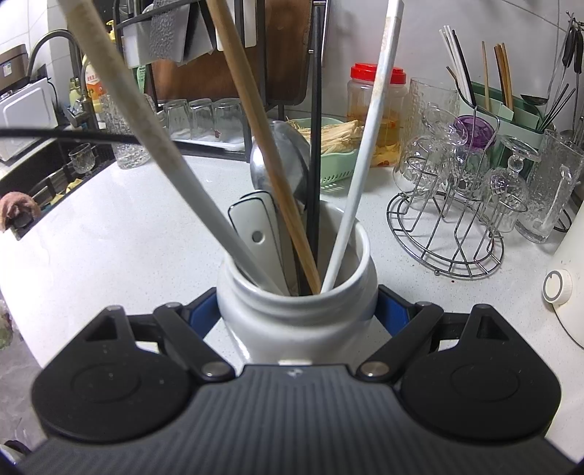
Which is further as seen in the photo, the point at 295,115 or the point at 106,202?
the point at 295,115

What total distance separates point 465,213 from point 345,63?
34.2 cm

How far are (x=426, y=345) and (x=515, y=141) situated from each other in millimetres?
312

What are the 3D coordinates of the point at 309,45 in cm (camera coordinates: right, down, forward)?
(2.4, -30.9, 39.3)

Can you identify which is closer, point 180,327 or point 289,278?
point 180,327

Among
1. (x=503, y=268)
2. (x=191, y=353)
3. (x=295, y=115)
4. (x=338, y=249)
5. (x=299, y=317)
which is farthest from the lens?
(x=295, y=115)

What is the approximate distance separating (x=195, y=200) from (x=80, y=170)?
2.448 ft

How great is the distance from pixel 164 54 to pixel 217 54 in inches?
4.13

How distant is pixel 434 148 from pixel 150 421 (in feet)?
1.115

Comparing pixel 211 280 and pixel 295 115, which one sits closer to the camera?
pixel 211 280

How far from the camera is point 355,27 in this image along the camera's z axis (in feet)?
1.269

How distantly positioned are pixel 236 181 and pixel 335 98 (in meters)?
0.266

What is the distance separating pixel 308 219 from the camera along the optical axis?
0.398 feet

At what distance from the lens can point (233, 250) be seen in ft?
0.270

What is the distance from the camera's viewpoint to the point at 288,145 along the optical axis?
12.8 cm

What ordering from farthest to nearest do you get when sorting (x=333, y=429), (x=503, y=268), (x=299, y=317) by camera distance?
(x=503, y=268) > (x=299, y=317) > (x=333, y=429)

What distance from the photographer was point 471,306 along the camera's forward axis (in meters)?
0.227

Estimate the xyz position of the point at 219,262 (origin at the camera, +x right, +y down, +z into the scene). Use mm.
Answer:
(-81, 40, 279)

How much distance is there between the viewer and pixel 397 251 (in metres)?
0.289

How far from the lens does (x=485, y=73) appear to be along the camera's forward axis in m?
0.303

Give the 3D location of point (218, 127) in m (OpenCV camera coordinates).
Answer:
(-0.146, -0.187, 0.480)

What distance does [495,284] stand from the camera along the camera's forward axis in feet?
0.799

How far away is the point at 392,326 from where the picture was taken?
0.104 metres
